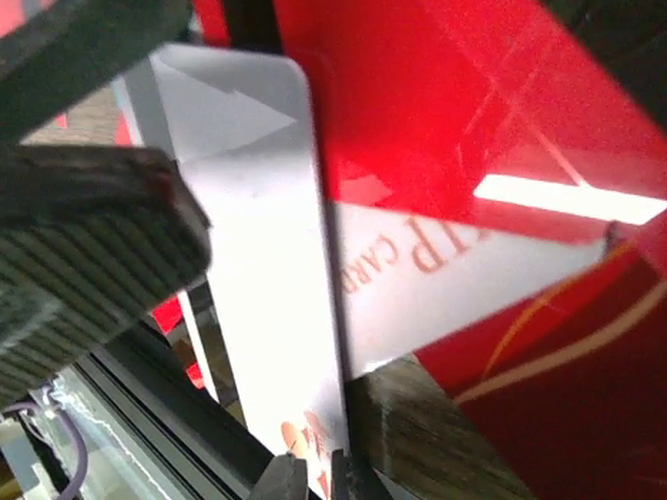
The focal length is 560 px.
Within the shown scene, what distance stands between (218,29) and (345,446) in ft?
0.216

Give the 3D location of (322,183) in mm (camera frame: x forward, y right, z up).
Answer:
(70, -1, 8)

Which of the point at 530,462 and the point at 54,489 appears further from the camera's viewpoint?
the point at 54,489

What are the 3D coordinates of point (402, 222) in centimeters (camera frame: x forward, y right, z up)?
(6.3, 0.8, 0.3)

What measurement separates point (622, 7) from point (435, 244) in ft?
0.092

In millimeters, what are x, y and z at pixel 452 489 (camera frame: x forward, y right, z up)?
(79, 17, -35)

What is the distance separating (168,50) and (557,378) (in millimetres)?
69

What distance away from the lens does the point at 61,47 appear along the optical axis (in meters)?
0.077

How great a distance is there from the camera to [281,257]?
81mm

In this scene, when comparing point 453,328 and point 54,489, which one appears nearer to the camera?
point 453,328

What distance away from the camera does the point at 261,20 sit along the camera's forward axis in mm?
66

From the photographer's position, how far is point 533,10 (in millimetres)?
43

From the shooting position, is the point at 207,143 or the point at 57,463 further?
the point at 57,463

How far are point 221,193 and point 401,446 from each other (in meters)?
0.048

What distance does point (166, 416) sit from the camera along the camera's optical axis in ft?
0.615

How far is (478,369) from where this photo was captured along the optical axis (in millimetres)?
64

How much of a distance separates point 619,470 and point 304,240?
4.5 centimetres

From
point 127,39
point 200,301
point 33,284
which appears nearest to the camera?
point 33,284

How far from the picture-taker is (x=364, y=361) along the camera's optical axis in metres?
0.080

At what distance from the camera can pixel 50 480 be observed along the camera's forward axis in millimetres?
1191

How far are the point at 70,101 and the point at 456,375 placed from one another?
2.75 inches

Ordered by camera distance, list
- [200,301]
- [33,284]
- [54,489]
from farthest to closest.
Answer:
[54,489] → [200,301] → [33,284]

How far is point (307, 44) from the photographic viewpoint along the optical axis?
6.2 cm
